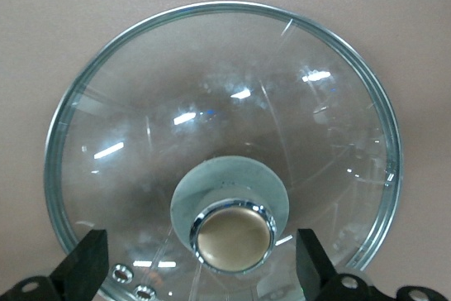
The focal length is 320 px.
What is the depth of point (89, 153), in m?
0.212
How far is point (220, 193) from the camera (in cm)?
17.2
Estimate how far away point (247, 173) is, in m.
0.184
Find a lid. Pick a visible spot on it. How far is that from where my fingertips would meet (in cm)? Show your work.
Where the fingertips would meet: pixel (202, 236), depth ≈ 16.4 cm
Lid: pixel (208, 83), depth ≈ 20.6 cm
Ahead = object depth − fingertip depth = 20.6 − 16.4 = 4.2 cm
Right of the fingertips ≈ 0.1 cm
Down from the fingertips ≈ -8.3 cm
Distance = √(ahead² + right² + down²) = √(4.2² + 0.1² + (-8.3)²) = 9.3 cm
